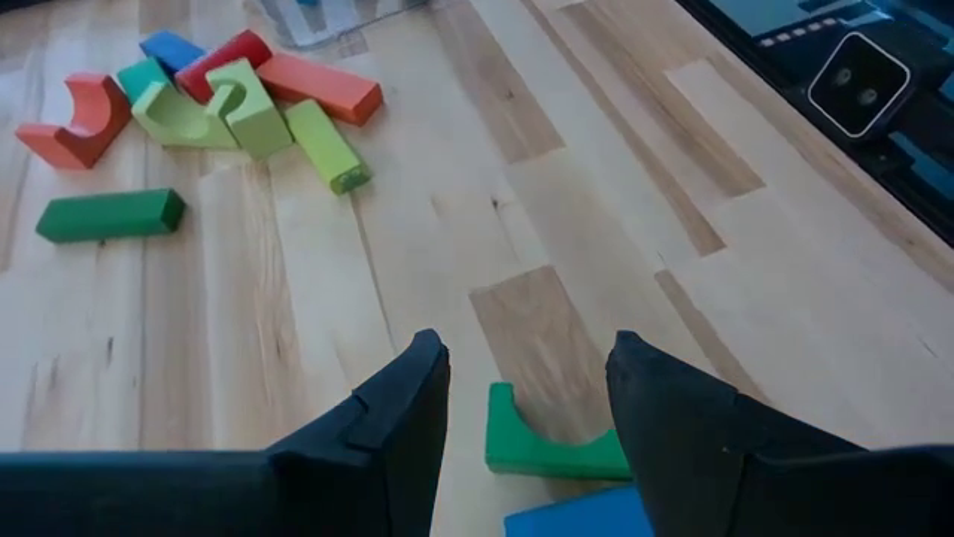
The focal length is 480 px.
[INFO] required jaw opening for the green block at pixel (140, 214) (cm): 2.6
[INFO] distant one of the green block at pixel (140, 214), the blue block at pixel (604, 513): green block
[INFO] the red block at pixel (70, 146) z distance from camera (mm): 303
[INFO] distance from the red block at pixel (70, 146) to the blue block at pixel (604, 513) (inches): 14.6
